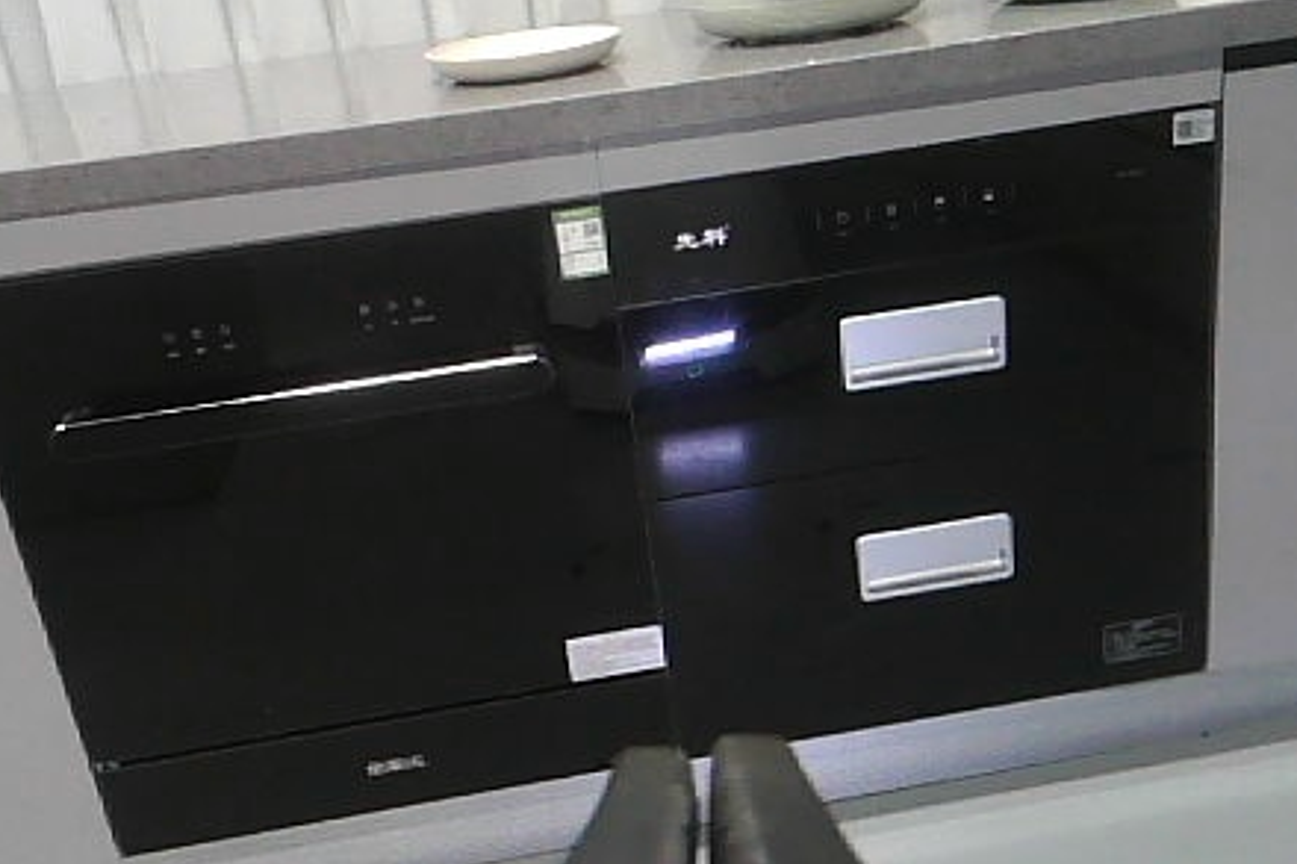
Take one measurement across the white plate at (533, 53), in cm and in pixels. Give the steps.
Real size ≈ 17.0 cm
Edge pixels: (436, 66), (614, 43)
Size in pixels = √((614 − 436)² + (66 − 43)²) = 179 px
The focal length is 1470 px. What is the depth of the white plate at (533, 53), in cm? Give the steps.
Distance = focal length × real size / size in pixels = 1470 × 17.0 / 179 = 139.6 cm
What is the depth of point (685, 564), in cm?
149.2
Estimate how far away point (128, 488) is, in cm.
137.0
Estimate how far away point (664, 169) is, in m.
1.329
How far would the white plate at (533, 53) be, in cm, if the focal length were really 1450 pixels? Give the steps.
Distance = focal length × real size / size in pixels = 1450 × 17.0 / 179 = 137.7 cm
